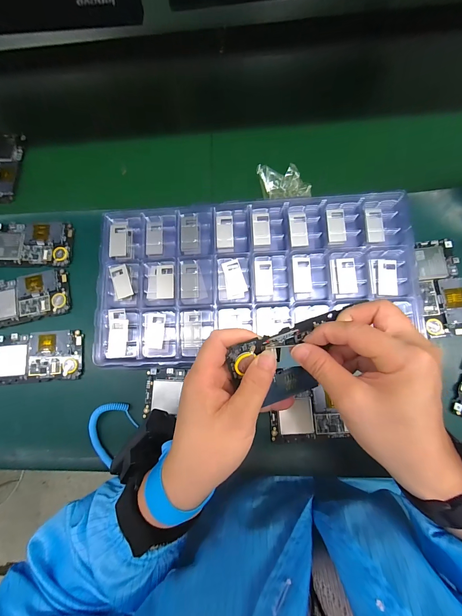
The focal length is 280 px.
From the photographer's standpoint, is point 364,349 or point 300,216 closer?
point 364,349

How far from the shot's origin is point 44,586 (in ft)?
0.708

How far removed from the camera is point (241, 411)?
192 millimetres

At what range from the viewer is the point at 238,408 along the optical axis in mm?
194

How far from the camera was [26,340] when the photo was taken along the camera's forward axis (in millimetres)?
379

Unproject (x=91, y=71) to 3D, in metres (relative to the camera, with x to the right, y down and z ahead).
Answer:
(-0.298, -0.501, 0.591)

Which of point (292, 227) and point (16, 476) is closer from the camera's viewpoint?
point (292, 227)

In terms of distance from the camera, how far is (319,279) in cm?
34.6

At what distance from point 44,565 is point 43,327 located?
26.7 centimetres

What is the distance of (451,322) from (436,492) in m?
0.249

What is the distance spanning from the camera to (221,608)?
174 millimetres

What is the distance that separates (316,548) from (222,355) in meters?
0.163

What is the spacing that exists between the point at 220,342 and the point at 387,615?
0.188 meters

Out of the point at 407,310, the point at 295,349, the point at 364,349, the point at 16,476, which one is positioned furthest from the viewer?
the point at 16,476

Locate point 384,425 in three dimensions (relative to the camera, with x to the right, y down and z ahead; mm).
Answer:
(92, 71, 166)

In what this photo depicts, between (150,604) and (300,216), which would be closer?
(150,604)

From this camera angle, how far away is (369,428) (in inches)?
6.74

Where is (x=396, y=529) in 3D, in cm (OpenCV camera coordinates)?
(13.3, 17.7, 21.9)

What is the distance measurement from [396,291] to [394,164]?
0.309m

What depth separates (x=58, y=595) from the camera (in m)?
0.212

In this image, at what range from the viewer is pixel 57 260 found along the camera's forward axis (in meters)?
0.399

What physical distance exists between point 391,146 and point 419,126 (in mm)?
48

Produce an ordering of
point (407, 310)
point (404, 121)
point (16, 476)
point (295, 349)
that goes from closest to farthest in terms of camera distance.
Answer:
point (295, 349) < point (407, 310) < point (404, 121) < point (16, 476)
